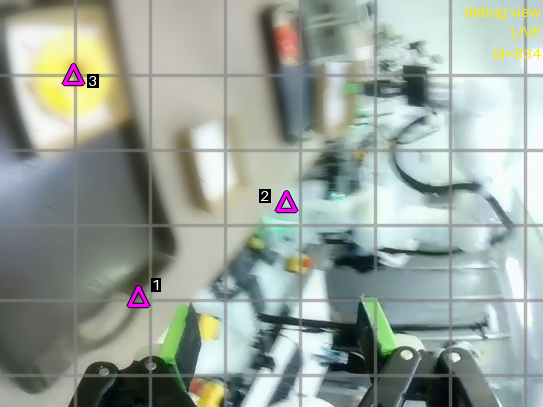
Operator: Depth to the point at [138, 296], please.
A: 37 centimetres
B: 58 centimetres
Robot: A: 37 centimetres
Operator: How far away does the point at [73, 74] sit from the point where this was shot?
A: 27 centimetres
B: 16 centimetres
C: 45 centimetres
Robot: A: 27 centimetres
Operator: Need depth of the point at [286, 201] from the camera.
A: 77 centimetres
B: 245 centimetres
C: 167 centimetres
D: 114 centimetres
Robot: D: 114 centimetres
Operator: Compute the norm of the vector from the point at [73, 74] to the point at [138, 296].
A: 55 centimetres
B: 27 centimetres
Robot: B: 27 centimetres
